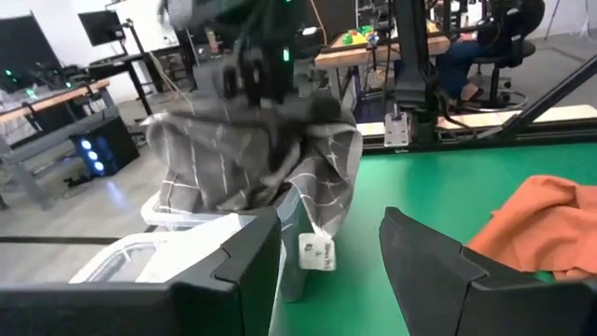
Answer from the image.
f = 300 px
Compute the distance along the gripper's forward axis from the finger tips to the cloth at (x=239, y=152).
8.0 in.

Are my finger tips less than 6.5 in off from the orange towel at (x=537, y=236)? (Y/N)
N.

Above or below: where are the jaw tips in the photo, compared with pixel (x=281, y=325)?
Above.

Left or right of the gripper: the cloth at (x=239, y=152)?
Left.

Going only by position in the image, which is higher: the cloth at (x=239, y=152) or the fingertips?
The cloth at (x=239, y=152).

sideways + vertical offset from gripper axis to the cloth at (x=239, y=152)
2.9 in to the left, 1.3 in down.

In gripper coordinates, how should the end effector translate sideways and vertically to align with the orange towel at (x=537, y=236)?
10.5 in to the right, 5.4 in down.

